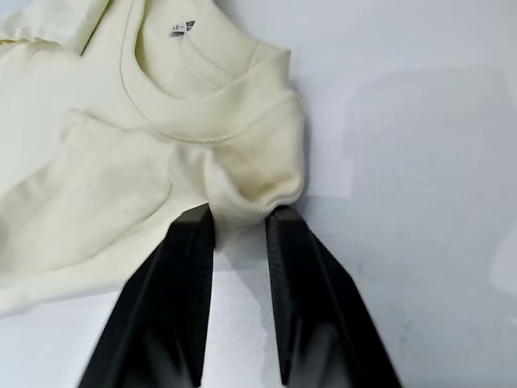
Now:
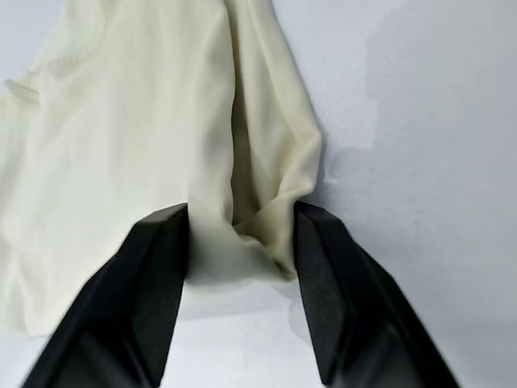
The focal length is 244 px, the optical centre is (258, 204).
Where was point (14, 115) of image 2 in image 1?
out of view
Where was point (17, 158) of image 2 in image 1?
out of view
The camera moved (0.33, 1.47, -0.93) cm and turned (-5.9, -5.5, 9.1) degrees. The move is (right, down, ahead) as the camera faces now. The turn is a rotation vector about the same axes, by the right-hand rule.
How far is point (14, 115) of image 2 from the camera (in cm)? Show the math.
In image 1: out of view, so can't triangulate
Estimated depth ≈ 21.6 cm
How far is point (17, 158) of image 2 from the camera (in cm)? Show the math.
In image 1: out of view, so can't triangulate
Estimated depth ≈ 21.5 cm
